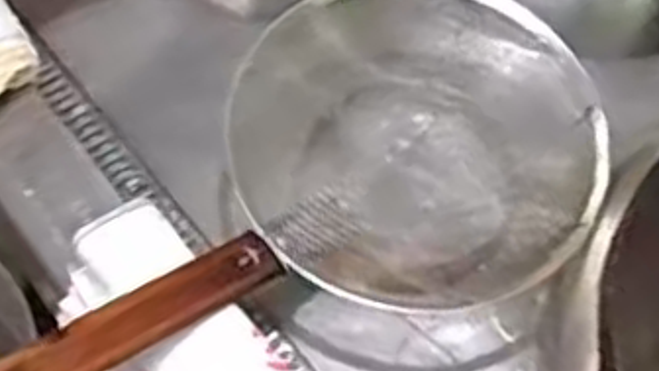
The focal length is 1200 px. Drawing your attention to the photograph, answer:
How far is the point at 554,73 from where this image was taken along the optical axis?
99.4 centimetres

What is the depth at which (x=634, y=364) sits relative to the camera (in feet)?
2.62

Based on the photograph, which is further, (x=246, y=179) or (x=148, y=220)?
(x=246, y=179)

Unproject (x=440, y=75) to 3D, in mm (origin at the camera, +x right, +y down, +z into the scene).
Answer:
(93, -92, 1007)

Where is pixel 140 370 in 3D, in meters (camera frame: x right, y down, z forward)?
(-0.128, 0.124, 0.816)

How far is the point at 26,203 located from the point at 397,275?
0.29 metres

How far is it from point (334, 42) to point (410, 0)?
2.86 inches

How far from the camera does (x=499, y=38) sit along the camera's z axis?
1.00 meters

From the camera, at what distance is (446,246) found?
0.96 metres

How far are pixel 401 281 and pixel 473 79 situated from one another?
19.1 cm

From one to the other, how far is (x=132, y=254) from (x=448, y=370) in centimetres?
25.9

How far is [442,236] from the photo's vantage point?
3.165 ft

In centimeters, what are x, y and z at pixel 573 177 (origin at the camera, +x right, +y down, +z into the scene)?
(19.5, -0.6, 95.8)

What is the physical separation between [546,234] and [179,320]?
0.993 ft

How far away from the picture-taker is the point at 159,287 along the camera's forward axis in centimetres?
80.9

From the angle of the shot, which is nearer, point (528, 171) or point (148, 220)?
point (148, 220)

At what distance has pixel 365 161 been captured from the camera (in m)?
0.99

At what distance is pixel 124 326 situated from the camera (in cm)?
77.4

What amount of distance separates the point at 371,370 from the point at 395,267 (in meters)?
0.08

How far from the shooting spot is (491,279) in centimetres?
93.3
